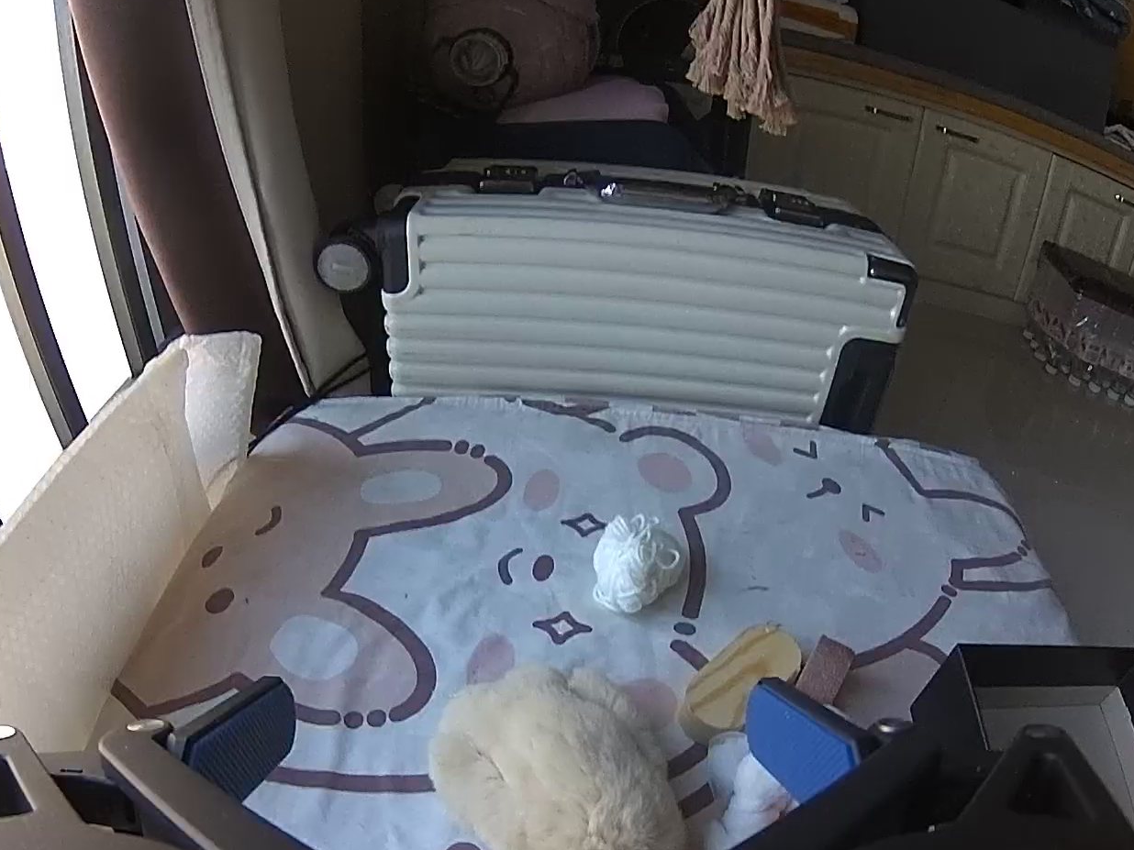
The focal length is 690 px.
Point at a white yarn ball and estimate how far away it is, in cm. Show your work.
Pixel: (635, 562)
Endpoints: (639, 513), (639, 612)
Span in the image = 612 - 513 = 99 px
True span ≈ 6.5 cm
Depth = focal length · true span / span in the image = 690 · 6.5 / 99 = 45.3 cm
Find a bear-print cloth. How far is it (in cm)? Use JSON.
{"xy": [798, 498], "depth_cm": 54.2}
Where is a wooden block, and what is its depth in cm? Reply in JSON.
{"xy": [739, 667], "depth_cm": 39.4}
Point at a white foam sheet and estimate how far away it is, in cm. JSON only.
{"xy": [64, 553], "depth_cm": 35.1}
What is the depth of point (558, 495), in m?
0.54
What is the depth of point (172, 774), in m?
0.08
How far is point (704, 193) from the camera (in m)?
0.55
